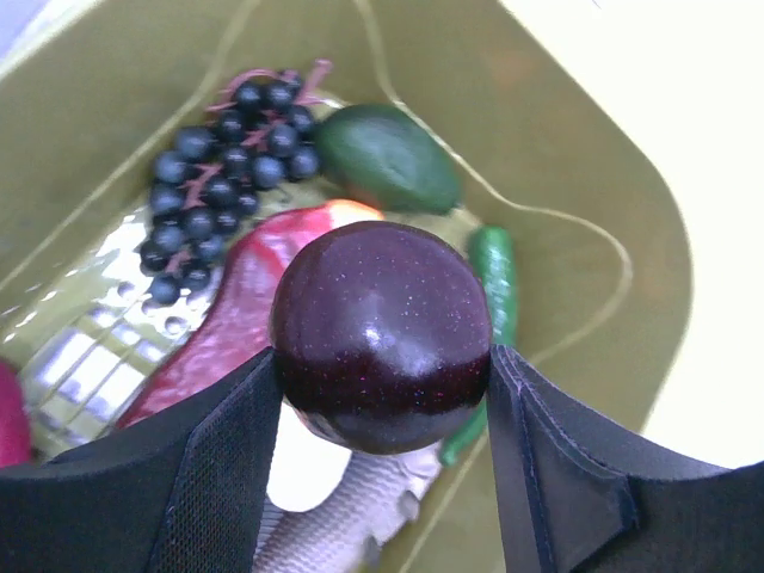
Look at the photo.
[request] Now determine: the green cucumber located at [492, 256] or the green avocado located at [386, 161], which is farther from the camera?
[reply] green cucumber
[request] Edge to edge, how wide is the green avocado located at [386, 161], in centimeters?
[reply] 5.5
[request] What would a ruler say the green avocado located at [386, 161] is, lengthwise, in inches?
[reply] 3.5
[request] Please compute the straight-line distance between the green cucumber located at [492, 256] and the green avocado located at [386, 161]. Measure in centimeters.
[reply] 10.2
